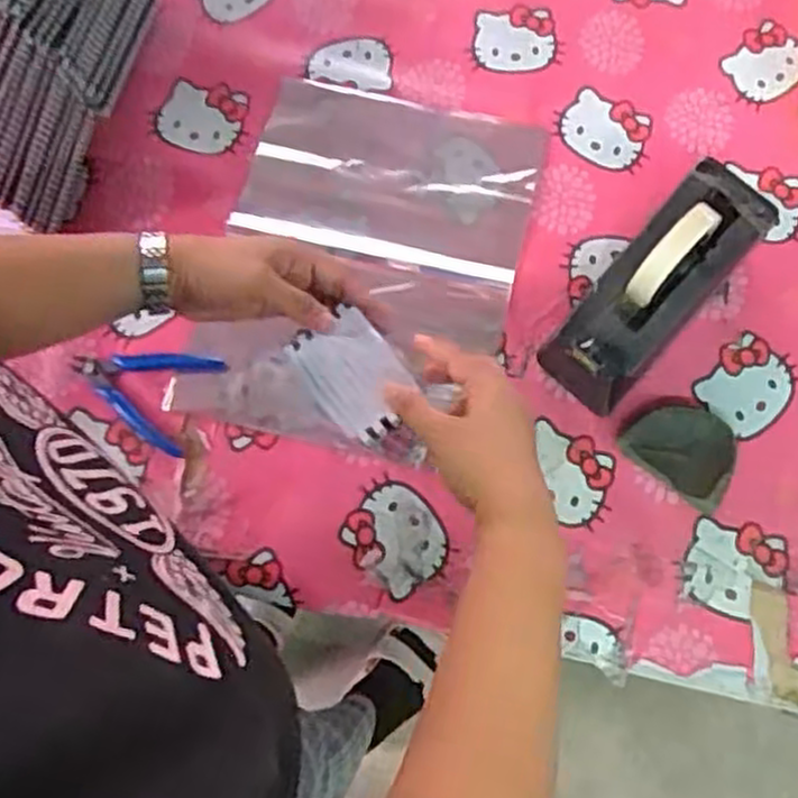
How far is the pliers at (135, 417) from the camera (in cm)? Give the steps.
Edges: (75, 369), (226, 369)
Actual size across the view ≈ 12.5 cm
Apparent size = 226 − 75 = 151 px
Focal length ≈ 840 px
Distance from the camera = focal length × actual size / apparent size = 840 × 12.5 / 151 = 69.5 cm
